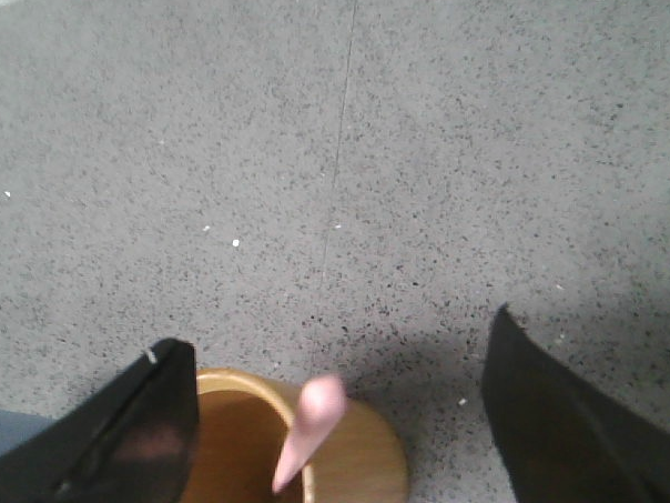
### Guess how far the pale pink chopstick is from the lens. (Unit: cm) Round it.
Around 18 centimetres.

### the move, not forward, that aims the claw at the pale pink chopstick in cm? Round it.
Left 0 centimetres; down 5 centimetres.

